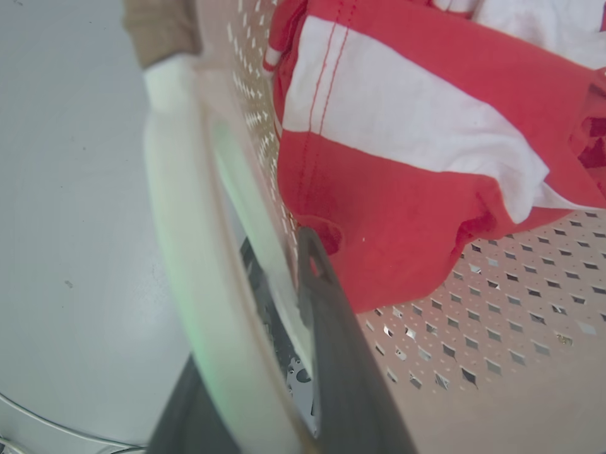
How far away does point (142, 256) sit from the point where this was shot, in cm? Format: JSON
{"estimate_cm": 46.0}
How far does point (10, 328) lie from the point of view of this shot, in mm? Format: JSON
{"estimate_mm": 473}
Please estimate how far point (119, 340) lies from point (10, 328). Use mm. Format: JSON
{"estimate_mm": 177}
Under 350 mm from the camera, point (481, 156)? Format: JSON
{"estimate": true}
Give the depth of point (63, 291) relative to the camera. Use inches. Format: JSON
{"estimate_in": 18.5}
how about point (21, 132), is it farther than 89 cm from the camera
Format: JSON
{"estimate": false}
